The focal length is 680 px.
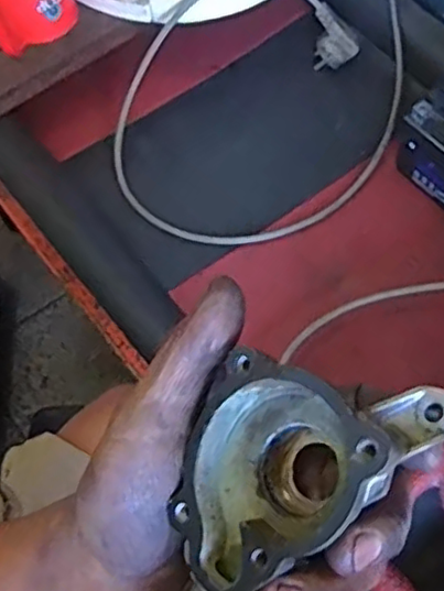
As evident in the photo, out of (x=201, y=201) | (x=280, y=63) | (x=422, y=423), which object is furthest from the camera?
(x=280, y=63)

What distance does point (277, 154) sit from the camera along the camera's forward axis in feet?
2.274

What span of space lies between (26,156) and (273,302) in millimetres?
271

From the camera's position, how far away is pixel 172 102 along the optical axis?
72.7cm

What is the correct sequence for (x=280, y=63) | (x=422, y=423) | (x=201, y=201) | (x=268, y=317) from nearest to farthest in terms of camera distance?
(x=422, y=423) < (x=268, y=317) < (x=201, y=201) < (x=280, y=63)

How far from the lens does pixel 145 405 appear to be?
0.785ft

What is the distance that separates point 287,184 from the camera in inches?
26.39

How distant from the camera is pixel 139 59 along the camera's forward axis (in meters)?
0.676

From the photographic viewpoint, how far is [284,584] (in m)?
0.212

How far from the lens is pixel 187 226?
654 mm

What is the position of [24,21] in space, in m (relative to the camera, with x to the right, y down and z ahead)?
(-0.171, -0.238, 0.648)

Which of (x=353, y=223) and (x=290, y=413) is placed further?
(x=353, y=223)

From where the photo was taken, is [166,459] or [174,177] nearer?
[166,459]

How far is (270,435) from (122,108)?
0.511 meters

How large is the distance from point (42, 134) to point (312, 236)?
0.895 ft

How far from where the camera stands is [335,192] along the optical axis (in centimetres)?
65.7

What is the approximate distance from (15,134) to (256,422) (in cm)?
51.2

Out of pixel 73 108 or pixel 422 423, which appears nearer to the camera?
pixel 422 423

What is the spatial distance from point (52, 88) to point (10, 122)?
0.167 ft

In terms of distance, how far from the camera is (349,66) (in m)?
0.718

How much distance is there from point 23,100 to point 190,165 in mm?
161

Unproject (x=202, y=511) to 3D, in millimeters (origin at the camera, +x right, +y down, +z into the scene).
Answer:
(-7, 76, 232)

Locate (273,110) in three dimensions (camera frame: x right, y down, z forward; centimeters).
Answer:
(5.5, -18.6, 71.9)
